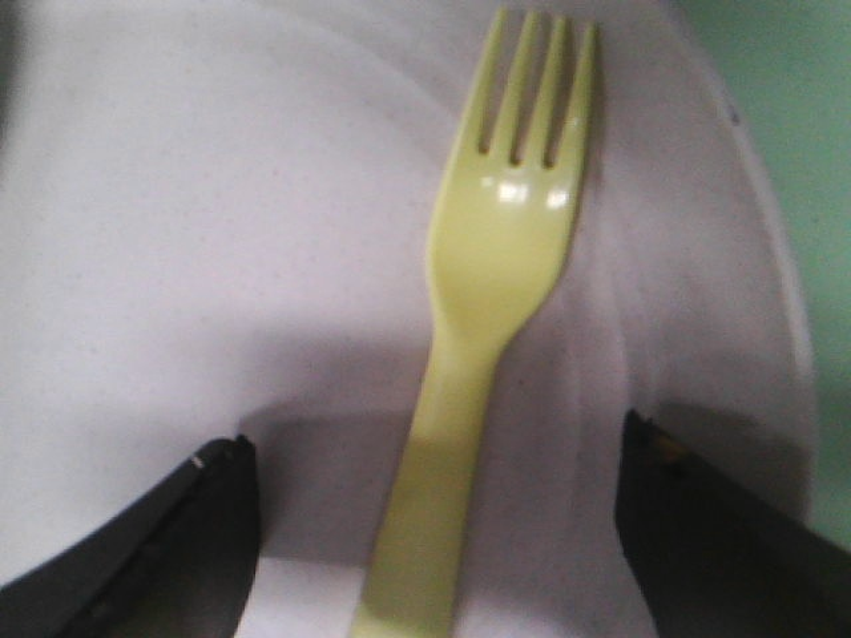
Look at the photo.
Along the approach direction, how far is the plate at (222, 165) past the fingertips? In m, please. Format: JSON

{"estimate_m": 0.03}

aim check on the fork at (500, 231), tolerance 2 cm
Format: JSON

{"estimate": false}

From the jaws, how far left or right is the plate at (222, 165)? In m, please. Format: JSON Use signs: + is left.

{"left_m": 0.04}

